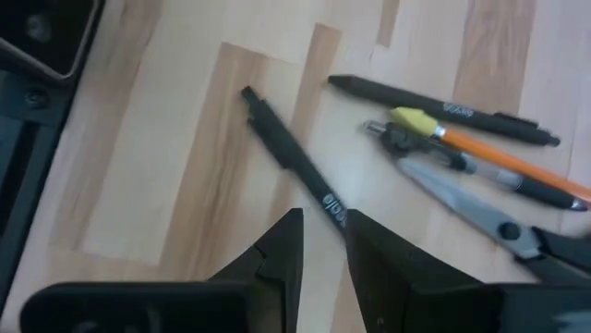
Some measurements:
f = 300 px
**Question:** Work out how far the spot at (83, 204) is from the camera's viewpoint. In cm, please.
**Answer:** 13.2 centimetres.

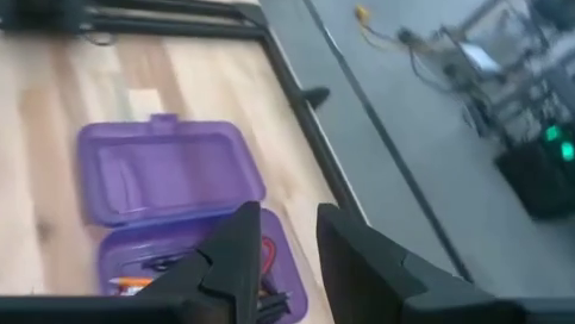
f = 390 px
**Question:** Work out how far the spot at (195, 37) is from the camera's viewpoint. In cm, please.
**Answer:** 63.0 centimetres.

